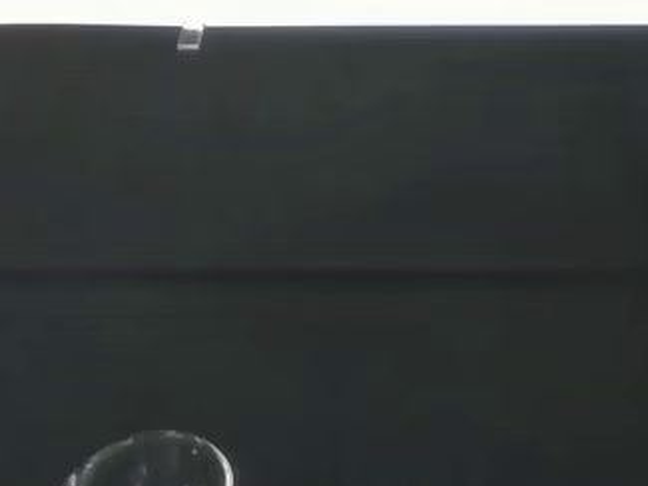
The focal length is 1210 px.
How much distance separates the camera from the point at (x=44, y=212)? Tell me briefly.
In this image, the depth of the point at (x=44, y=212) is roughly 0.856 meters.

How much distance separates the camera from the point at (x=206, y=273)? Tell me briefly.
In this image, the depth of the point at (x=206, y=273) is roughly 0.797 meters.

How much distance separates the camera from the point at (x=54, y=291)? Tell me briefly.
In this image, the depth of the point at (x=54, y=291) is roughly 0.787 meters.

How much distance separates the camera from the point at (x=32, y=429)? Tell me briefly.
In this image, the depth of the point at (x=32, y=429) is roughly 0.691 meters.

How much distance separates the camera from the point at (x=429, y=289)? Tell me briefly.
In this image, the depth of the point at (x=429, y=289) is roughly 0.777 meters.

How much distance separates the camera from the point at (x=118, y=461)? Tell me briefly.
In this image, the depth of the point at (x=118, y=461) is roughly 0.552 meters.

